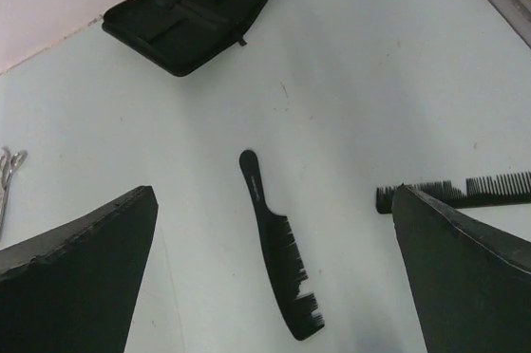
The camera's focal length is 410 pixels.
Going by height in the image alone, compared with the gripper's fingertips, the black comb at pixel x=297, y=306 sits lower.
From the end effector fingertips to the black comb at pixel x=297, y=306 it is 10.1 in.
